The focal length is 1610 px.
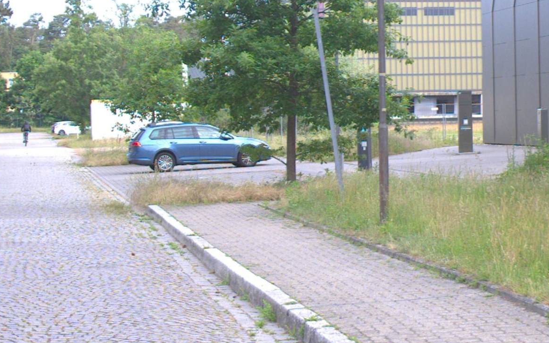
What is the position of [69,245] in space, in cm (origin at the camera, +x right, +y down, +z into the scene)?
(-263, 94, 2082)

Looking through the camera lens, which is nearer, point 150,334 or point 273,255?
point 150,334

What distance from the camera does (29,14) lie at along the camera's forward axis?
246ft

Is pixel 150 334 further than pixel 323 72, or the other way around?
pixel 323 72

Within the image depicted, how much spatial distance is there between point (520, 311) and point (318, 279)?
10.8 ft

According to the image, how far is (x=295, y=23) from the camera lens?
2910 centimetres

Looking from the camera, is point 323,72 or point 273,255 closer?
point 273,255

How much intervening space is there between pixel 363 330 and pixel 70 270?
6611 millimetres

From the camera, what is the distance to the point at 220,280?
16.7m

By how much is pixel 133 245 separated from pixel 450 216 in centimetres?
509

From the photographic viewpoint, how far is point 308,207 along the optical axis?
2322 centimetres

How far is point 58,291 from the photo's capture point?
1479 cm

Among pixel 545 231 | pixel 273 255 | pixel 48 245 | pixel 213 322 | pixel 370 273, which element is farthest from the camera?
pixel 48 245

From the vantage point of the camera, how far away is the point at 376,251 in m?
17.3

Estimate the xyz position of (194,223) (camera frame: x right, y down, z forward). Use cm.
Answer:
(-114, 75, 2312)

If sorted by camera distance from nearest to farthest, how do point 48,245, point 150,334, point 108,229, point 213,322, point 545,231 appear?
1. point 150,334
2. point 213,322
3. point 545,231
4. point 48,245
5. point 108,229

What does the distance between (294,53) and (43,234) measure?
7.57 meters

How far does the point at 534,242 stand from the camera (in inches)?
555

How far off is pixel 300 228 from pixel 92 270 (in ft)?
14.7

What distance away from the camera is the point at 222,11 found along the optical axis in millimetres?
28441

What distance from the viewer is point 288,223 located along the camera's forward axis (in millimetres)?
22235

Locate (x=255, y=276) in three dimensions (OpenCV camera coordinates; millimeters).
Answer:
(-178, 994, 15478)

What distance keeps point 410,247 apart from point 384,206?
380 cm
